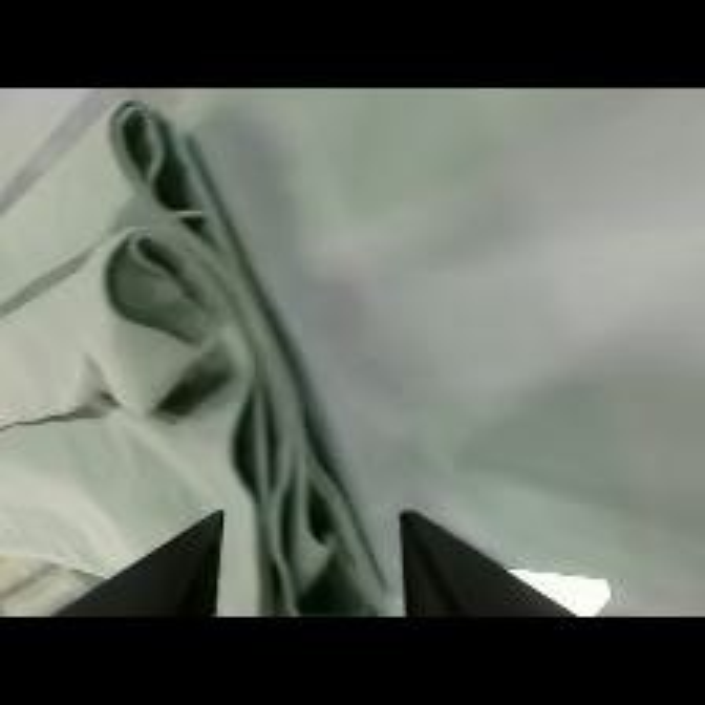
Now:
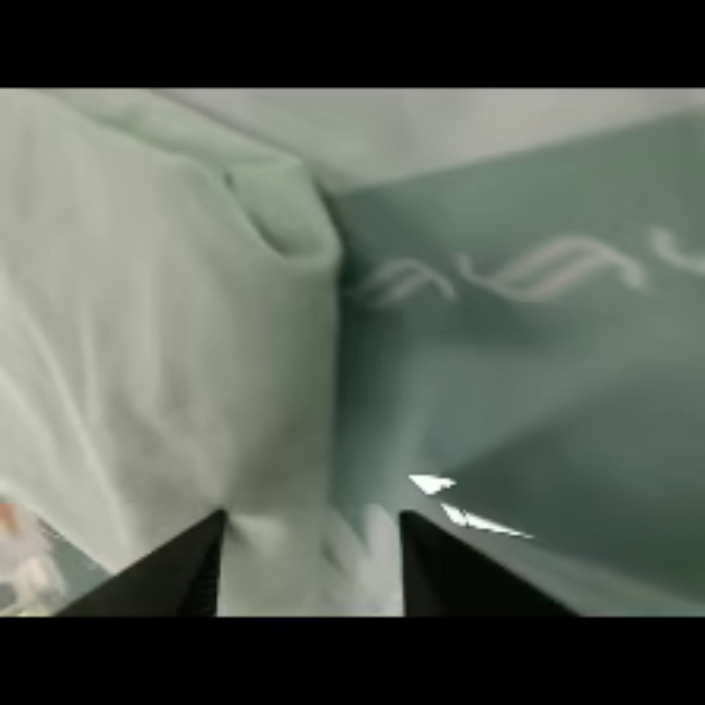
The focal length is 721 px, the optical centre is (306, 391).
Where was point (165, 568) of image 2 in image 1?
on the gripper
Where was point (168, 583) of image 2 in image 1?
on the gripper
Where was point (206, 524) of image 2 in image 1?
on the gripper
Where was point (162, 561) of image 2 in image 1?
on the gripper
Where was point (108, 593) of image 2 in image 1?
on the gripper
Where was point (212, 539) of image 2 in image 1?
on the gripper
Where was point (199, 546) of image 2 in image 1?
on the gripper
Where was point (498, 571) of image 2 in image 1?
on the gripper
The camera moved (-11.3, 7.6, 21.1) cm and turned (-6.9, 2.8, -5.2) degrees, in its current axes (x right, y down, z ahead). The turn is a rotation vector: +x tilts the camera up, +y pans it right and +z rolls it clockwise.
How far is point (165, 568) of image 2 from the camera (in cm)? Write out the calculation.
Match in image 1: it moves with the camera, so can't triangulate
Depth ≈ 15.3 cm
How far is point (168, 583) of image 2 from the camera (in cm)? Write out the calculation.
Match in image 1: it moves with the camera, so can't triangulate
Depth ≈ 14.5 cm
